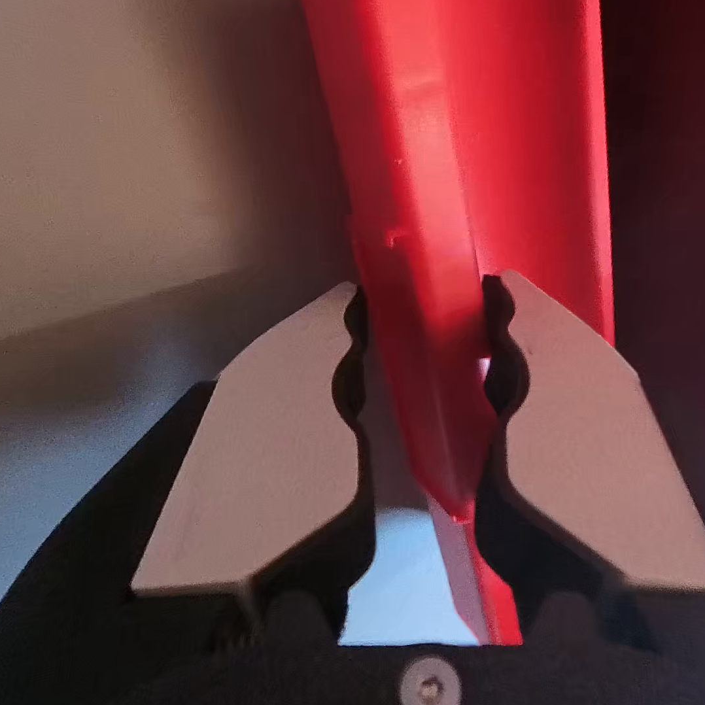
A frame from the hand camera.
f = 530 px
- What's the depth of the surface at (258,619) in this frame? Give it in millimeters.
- 69 millimeters.
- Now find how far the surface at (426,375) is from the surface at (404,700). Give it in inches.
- 3.0 inches.
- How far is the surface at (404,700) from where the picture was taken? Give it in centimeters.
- 5.2 centimeters.
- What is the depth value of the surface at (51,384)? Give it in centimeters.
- 13.7 centimeters.
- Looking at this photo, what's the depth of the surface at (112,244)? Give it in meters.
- 0.132 meters.
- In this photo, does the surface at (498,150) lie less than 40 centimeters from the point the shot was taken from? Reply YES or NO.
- YES.
